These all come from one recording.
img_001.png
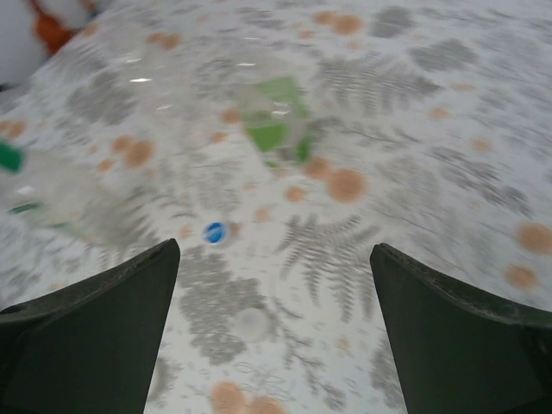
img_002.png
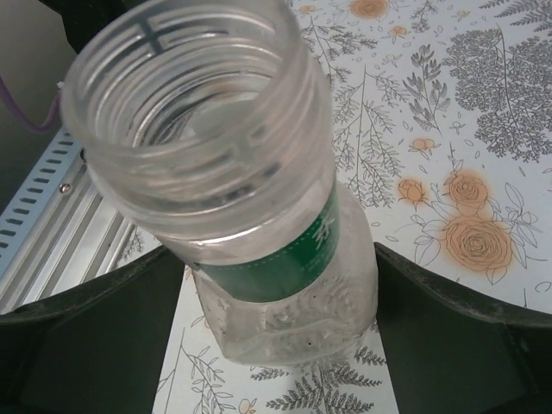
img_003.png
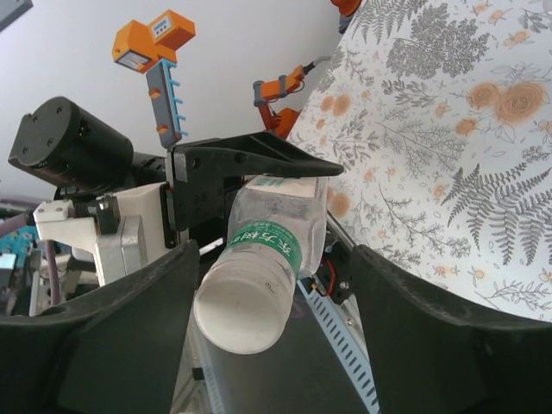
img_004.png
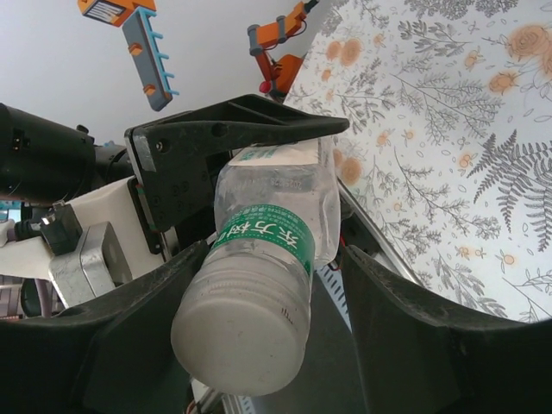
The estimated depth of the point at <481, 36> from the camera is 35.2 cm.
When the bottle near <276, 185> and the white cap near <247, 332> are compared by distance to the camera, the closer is the white cap.
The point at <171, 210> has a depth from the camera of 19.9 cm.
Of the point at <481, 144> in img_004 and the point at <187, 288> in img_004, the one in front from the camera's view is the point at <187, 288> in img_004.
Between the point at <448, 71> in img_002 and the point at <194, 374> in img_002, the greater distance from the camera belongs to the point at <448, 71> in img_002.
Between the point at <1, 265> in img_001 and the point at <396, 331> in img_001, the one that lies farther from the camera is the point at <1, 265> in img_001.
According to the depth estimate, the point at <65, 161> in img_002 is 32.5 cm from the camera.
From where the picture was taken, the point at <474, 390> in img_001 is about 7.2 cm away.
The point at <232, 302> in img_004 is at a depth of 8.7 cm.
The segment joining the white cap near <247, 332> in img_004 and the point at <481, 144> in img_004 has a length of 35.0 cm.
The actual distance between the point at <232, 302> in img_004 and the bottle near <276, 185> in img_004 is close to 7.9 cm.
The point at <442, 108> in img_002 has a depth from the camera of 28.7 cm.
